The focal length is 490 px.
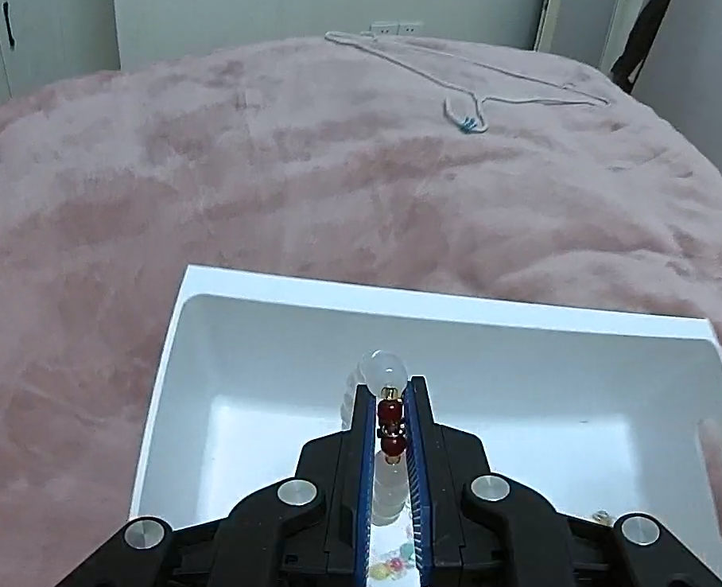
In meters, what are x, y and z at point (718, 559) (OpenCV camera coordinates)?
(0.195, 0.151, 0.186)

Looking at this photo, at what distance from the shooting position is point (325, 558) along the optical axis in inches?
2.75

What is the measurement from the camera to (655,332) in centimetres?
22.6

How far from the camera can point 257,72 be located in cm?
50.0

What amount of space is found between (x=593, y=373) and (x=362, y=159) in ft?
0.864

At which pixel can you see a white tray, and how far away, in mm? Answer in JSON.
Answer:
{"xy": [440, 315], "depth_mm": 212}

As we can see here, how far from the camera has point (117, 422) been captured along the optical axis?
0.246m

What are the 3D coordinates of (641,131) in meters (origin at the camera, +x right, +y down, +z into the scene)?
(0.365, -0.209, 0.537)

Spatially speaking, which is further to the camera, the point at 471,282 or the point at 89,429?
the point at 471,282

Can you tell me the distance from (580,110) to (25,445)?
0.659 m

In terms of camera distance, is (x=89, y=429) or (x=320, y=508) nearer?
(x=320, y=508)

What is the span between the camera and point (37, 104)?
1.397 feet

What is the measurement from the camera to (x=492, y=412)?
0.283 meters

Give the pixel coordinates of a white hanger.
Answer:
(487, 92)

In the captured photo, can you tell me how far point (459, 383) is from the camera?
25.4 cm

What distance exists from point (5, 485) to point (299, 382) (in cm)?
17.9

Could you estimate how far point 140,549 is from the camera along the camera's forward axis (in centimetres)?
6.5

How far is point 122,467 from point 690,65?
6.330ft

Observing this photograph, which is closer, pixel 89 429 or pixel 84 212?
pixel 89 429
